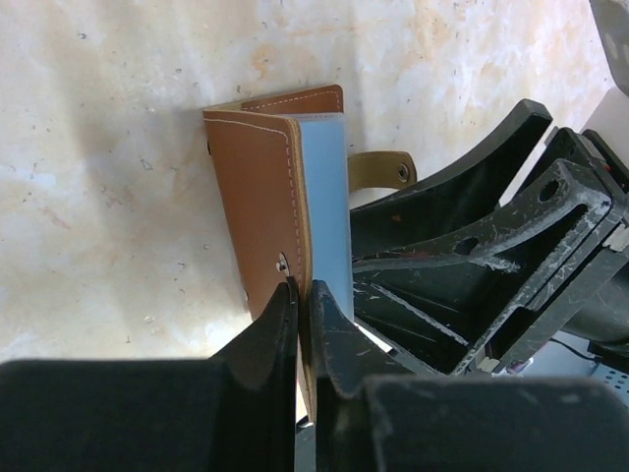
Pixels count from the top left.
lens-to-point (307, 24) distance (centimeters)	21
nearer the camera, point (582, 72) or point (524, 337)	point (524, 337)
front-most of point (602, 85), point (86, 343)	point (86, 343)
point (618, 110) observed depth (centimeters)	16
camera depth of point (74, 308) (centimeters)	16
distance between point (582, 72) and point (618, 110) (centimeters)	34
